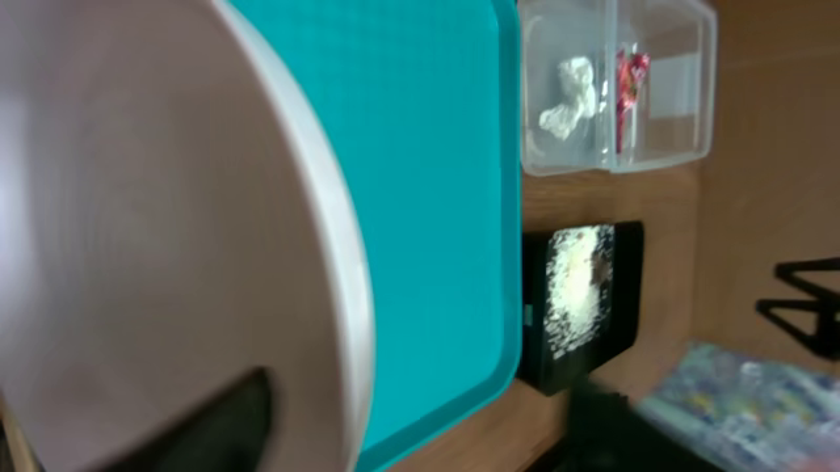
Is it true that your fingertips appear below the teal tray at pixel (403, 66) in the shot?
Yes.
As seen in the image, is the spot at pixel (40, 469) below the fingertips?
Yes.
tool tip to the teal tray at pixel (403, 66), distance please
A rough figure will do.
About 30 cm straight-line.
